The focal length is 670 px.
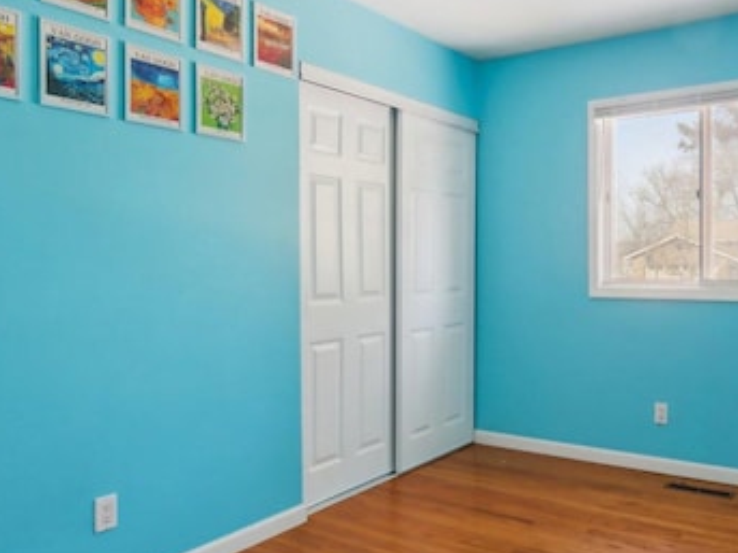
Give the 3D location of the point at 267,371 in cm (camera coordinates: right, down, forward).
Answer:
(-42, 42, 309)

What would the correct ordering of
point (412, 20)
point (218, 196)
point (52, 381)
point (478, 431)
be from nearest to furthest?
point (52, 381), point (218, 196), point (412, 20), point (478, 431)

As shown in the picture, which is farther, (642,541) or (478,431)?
(478,431)

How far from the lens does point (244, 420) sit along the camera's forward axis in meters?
3.00

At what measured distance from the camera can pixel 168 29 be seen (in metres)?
2.71

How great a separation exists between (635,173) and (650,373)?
118cm

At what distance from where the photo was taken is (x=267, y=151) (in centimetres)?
305

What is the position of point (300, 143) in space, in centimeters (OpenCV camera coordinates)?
(-30, -62, 319)

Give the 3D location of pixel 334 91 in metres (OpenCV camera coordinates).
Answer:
(-0.15, -0.92, 3.37)

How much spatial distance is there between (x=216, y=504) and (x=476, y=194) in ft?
8.05

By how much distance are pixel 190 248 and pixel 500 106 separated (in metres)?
2.34

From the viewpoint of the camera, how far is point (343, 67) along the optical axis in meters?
3.39

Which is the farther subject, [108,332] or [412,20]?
[412,20]

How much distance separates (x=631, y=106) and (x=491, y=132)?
95 cm

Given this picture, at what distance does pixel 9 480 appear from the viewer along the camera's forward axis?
231 centimetres

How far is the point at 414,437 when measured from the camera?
12.9 feet

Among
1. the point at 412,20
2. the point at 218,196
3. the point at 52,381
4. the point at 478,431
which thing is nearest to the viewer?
the point at 52,381

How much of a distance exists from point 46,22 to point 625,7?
102 inches

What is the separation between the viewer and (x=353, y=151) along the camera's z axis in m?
3.51

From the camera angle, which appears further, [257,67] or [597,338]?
[597,338]

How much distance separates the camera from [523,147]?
4.14 metres

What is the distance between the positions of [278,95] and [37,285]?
1.27 m

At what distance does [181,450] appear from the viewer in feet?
9.11
